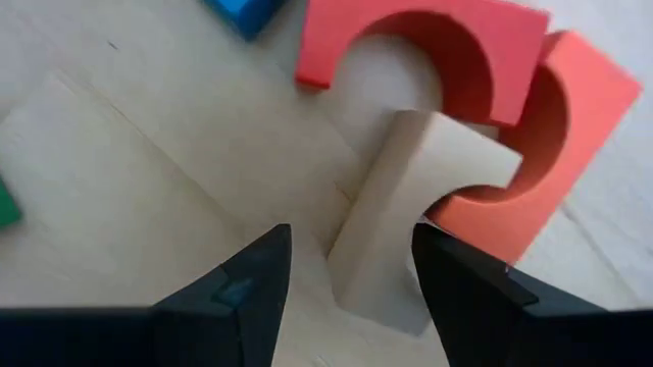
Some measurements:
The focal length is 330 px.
Prompt: What's the distance between the gripper's fingertips and the close red arches @ x=490, y=92?
[1] 0.06 m
[2] 0.09 m
[3] 0.04 m
[4] 0.14 m
Response: 1

Prompt: Do the fingers need to come up or go down in the wrist cam's view to aim at the pale natural-wood block @ x=409, y=204?
[1] up
[2] down
Response: 1

Prompt: To center the gripper on the pale natural-wood block @ x=409, y=204, go left or right?
[1] right
[2] left
Response: 1

Prompt: What's the range from the camera to the pale natural-wood block @ x=409, y=204?
[1] 0.02 m
[2] 0.03 m
[3] 0.05 m
[4] 0.09 m
Response: 4

